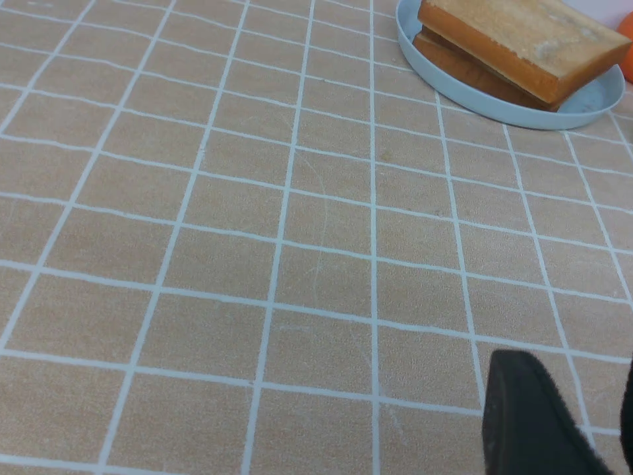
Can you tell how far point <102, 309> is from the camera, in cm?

I'd estimate 25.2 centimetres.

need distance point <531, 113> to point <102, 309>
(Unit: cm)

~30.9 centimetres

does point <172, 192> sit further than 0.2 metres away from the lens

yes

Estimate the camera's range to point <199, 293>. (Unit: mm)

The camera is 269 millimetres from point <199, 293>.

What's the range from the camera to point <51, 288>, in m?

It's roughly 0.255 metres from the lens.

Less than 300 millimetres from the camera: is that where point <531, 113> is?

no

